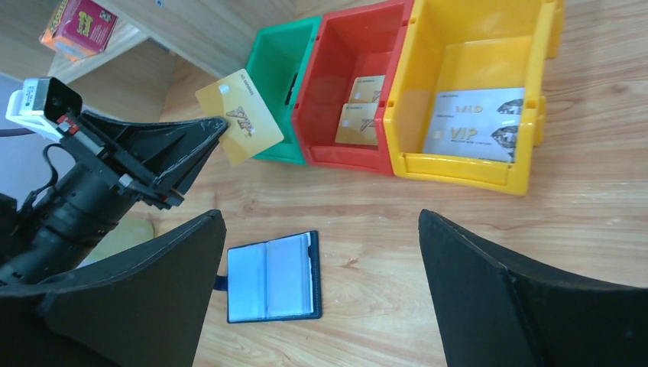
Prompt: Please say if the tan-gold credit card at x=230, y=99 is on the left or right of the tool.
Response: Left.

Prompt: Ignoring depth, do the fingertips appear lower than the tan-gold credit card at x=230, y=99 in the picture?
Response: Yes.

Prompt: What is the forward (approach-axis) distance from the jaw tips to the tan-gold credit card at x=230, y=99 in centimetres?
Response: Approximately 17.6 cm.

